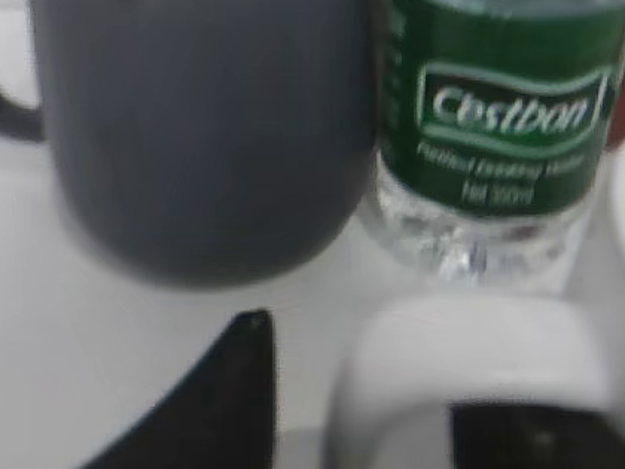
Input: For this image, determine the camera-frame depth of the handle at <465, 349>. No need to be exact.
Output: Estimated at 4 in.
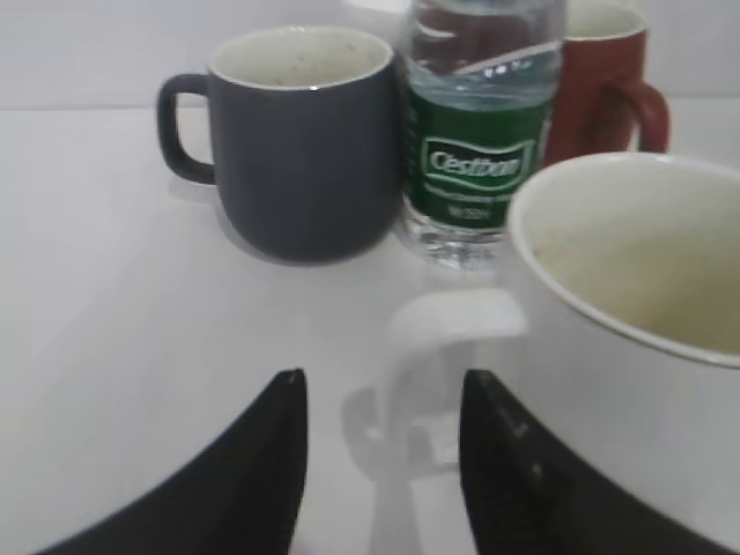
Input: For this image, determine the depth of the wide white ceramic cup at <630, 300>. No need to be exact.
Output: Estimated at 7 in.
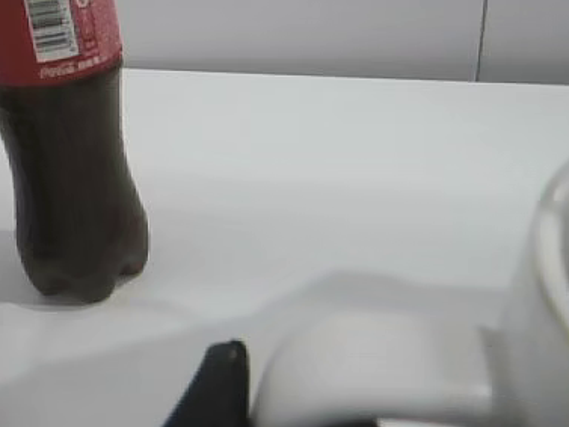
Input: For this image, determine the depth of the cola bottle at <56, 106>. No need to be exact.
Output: Estimated at 12 in.
